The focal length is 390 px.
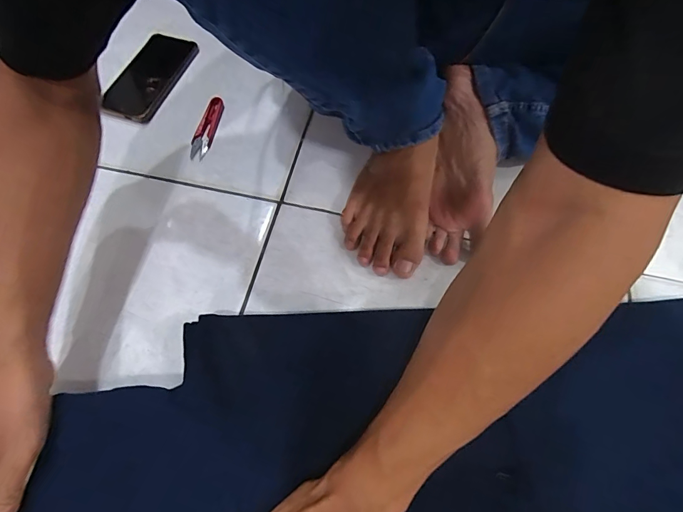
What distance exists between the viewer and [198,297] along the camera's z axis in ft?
1.347

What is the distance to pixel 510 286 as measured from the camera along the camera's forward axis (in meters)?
0.224

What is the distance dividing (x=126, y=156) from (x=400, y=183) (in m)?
0.358

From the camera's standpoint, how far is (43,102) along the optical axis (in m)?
0.301

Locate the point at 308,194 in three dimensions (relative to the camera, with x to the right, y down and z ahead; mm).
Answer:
(-41, -74, 479)

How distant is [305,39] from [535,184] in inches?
6.41

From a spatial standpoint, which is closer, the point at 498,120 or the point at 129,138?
the point at 498,120

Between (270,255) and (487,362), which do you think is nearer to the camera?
(487,362)

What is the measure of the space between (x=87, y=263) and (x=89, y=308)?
57mm

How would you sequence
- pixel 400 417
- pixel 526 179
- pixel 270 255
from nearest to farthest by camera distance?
pixel 526 179 < pixel 400 417 < pixel 270 255

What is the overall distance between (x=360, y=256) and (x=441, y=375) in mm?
204

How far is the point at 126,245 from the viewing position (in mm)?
449

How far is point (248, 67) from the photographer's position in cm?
58.2

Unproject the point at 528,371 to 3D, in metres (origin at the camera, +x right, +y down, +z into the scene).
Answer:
(0.105, 0.066, 0.225)

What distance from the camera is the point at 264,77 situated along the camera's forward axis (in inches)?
22.36

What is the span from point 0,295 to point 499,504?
41.4 cm

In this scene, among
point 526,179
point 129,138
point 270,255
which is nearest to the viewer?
point 526,179

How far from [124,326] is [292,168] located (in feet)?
0.877

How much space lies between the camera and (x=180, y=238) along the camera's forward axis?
443 millimetres

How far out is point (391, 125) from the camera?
385mm

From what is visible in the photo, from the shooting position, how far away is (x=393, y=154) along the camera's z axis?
0.442 m

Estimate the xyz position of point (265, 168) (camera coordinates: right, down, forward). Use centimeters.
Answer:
(-9.8, -11.0, 49.2)

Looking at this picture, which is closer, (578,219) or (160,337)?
(578,219)
